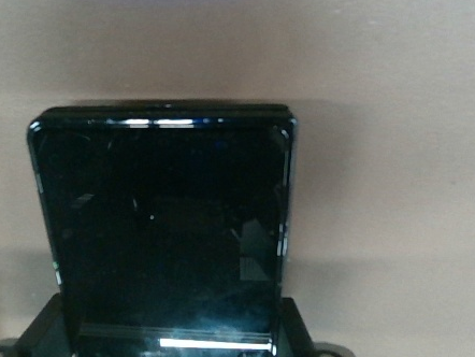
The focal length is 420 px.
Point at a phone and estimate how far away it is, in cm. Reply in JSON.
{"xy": [164, 197], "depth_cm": 11.7}
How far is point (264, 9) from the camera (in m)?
0.12
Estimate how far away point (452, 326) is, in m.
0.16
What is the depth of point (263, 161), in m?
0.11
